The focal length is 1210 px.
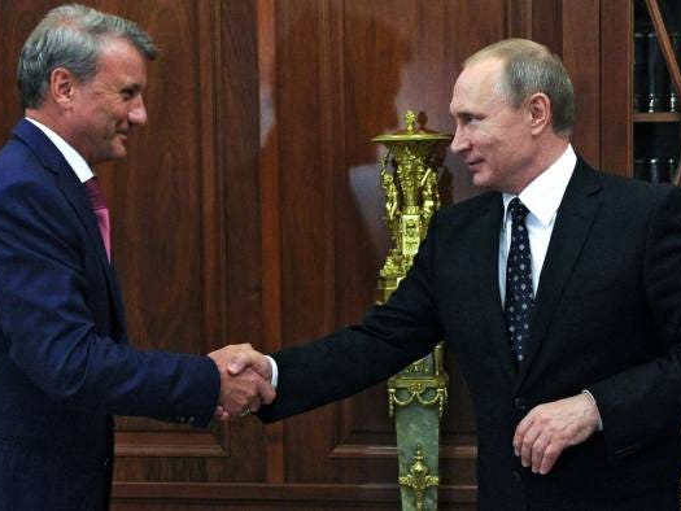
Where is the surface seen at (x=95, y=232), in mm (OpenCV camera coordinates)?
(-468, -43, 2296)

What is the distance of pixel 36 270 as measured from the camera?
2151 millimetres

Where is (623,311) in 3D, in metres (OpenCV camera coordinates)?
(0.53, 0.11, 2.26)

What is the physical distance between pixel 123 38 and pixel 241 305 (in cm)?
156

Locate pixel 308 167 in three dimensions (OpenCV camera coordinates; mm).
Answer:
(-104, -280, 3847)

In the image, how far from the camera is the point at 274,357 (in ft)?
9.03

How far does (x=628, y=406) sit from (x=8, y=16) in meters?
2.60

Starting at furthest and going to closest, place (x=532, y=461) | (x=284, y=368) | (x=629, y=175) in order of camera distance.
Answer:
(x=629, y=175) → (x=284, y=368) → (x=532, y=461)

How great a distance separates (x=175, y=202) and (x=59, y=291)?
1766 millimetres

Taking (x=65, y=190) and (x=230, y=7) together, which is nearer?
(x=65, y=190)

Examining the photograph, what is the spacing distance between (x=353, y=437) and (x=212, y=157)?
102cm

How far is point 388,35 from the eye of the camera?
379 centimetres

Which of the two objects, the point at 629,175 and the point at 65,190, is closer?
the point at 65,190

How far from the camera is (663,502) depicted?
230 centimetres

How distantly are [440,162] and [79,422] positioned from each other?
1797 millimetres

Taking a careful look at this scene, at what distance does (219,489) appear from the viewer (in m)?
3.94

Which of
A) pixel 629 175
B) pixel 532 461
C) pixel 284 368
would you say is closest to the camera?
pixel 532 461

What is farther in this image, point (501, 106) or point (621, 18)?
point (621, 18)

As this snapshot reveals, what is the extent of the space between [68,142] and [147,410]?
22.4 inches

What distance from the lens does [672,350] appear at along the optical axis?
224 cm

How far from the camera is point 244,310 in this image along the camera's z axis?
154 inches

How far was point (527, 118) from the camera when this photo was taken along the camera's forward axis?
243cm

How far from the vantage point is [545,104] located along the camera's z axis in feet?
7.97
